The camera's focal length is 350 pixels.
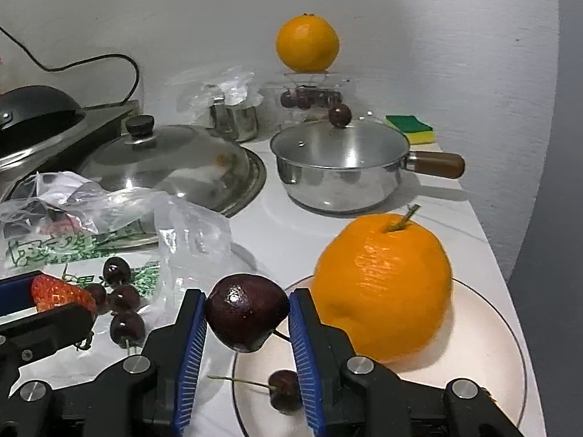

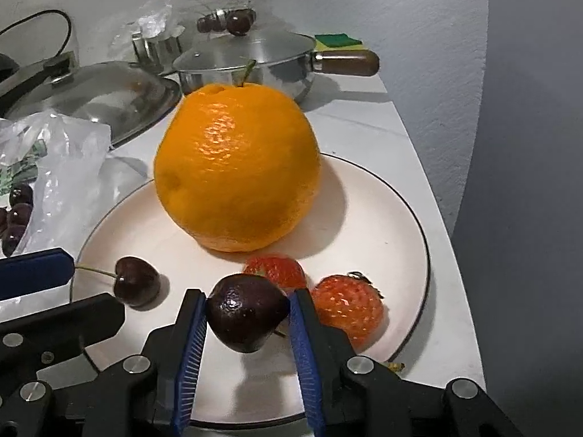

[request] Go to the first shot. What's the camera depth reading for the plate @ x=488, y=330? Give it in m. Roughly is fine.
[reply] Maybe 0.19 metres.
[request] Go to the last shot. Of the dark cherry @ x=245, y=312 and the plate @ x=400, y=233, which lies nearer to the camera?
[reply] The dark cherry.
